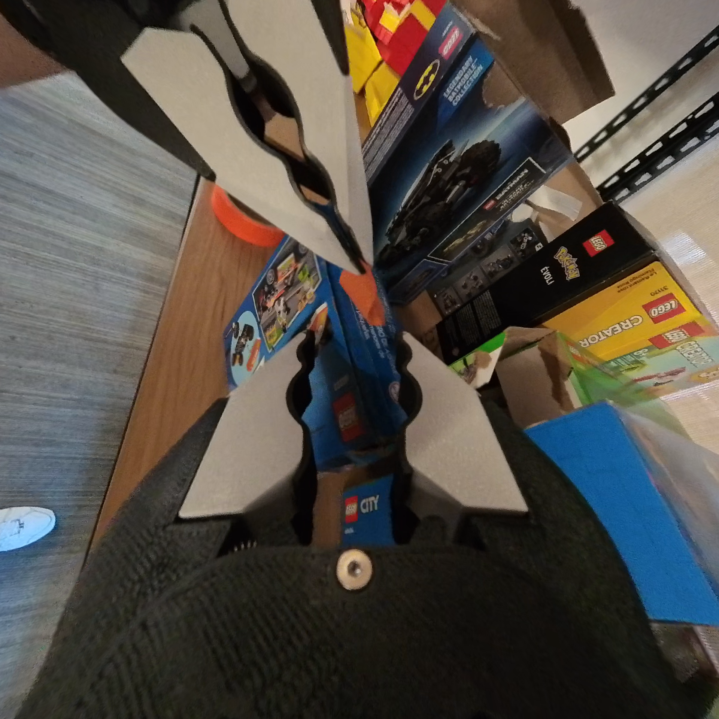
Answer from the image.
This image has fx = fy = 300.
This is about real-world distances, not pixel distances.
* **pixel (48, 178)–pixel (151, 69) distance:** 2120 millimetres
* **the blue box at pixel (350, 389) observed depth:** 139 millimetres
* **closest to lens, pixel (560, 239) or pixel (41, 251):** Pixel (560, 239)
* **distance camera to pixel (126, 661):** 41 millimetres
